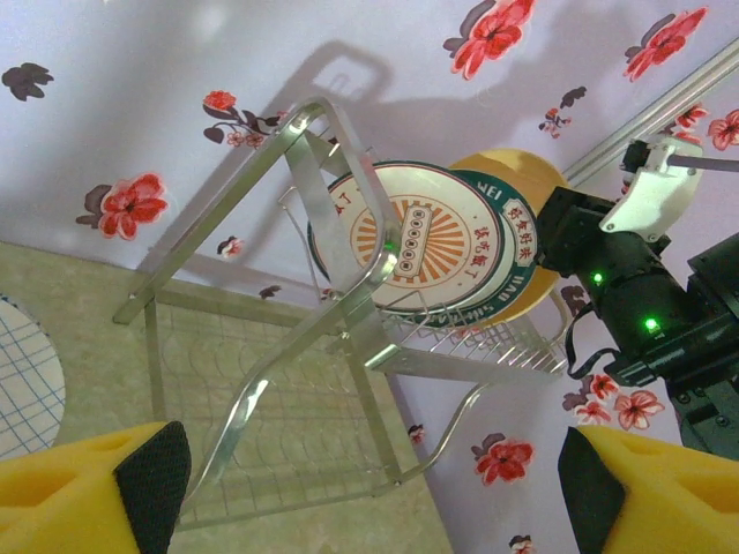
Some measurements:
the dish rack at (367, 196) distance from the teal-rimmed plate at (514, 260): 19.1 centimetres
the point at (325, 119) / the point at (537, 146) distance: 41.7 centimetres
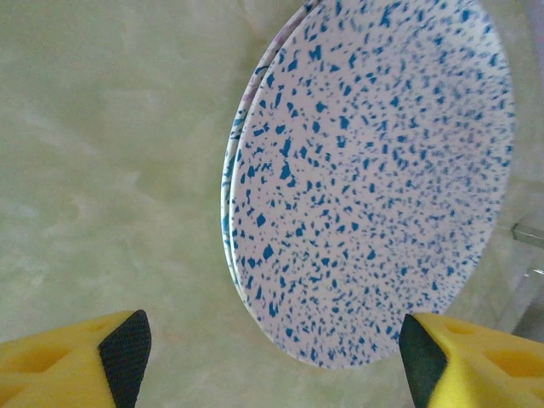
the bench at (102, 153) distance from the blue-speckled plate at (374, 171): 14.7 centimetres
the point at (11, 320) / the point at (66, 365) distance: 10.2 centimetres
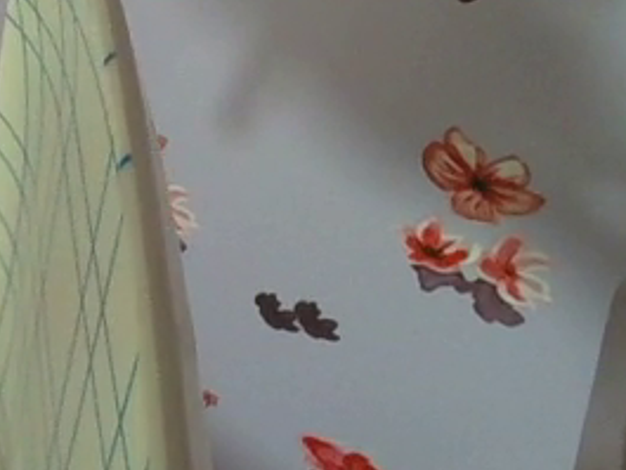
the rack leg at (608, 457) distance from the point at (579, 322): 28.6 centimetres
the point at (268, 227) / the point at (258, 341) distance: 12.9 centimetres
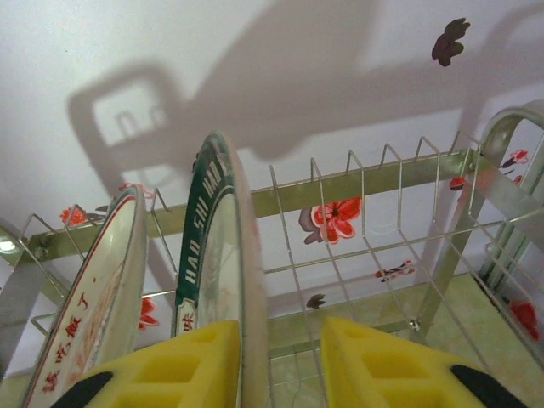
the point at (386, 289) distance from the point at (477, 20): 41.3 centimetres
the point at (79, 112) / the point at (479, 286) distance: 63.7 centimetres
